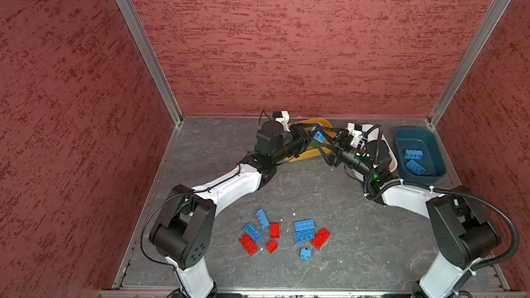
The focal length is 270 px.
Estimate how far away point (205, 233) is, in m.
0.473
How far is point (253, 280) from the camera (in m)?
0.811
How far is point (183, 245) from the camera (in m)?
0.475
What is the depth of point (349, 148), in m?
0.781
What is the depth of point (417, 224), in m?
0.926
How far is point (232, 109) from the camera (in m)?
1.237
